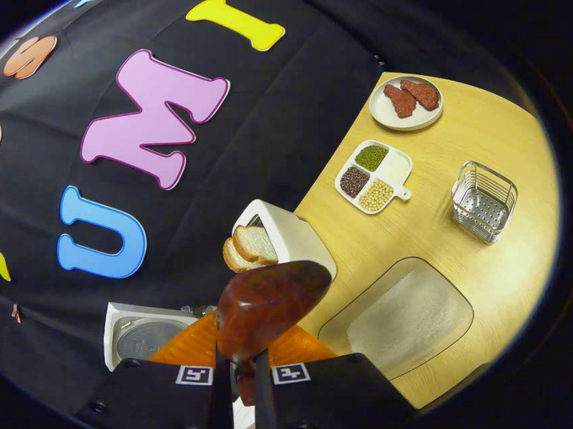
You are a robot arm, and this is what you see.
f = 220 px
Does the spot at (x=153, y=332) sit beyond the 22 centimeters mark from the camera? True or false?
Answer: true
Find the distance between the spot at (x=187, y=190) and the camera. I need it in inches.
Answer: 20.9 inches
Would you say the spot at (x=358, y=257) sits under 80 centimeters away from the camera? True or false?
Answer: true
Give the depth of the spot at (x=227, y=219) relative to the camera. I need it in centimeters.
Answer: 62.4 centimeters
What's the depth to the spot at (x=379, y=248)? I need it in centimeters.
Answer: 38.8 centimeters
